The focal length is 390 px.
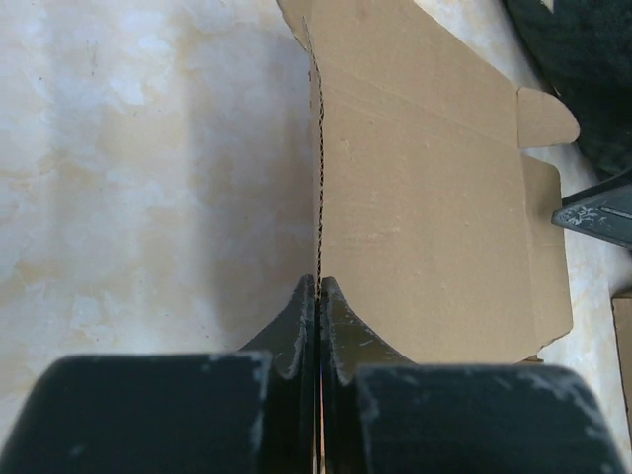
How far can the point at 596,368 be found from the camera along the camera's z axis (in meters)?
0.506

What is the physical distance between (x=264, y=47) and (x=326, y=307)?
9.27 inches

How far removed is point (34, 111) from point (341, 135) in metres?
0.164

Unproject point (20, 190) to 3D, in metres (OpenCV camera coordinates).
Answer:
(-0.156, -0.025, 0.197)

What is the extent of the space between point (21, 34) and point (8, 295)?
138mm

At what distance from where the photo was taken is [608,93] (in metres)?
0.407

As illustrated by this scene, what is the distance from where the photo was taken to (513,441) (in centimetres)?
3.0

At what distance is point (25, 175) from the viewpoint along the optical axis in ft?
0.652

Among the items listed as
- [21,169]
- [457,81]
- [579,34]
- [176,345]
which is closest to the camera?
[21,169]

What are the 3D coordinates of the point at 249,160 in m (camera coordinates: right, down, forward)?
(-0.050, -0.053, 0.267)

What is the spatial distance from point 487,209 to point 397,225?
10.9cm

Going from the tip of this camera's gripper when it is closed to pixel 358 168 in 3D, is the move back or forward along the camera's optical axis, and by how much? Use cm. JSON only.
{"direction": "forward", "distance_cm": 5.7}

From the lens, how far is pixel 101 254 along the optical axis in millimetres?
214

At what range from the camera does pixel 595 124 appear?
0.448 m

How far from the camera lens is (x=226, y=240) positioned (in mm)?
254

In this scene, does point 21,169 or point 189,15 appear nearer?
point 21,169

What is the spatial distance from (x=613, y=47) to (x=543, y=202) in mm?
176

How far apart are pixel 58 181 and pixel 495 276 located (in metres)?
0.294

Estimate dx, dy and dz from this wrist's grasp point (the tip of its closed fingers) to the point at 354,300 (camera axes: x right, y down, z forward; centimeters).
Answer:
(1.6, 1.3, 4.5)

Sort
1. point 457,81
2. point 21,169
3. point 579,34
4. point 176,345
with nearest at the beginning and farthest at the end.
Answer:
1. point 21,169
2. point 176,345
3. point 457,81
4. point 579,34

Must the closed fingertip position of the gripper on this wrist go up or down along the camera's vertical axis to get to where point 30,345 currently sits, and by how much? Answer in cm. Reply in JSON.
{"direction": "down", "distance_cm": 3.6}

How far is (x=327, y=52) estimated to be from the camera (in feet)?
0.646

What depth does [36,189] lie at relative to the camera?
0.659ft

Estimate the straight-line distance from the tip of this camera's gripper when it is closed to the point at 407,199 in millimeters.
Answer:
106

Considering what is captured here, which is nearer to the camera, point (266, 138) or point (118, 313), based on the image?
point (118, 313)

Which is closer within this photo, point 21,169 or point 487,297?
point 21,169

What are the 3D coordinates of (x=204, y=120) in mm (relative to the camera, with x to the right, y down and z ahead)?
(-76, -77, 252)
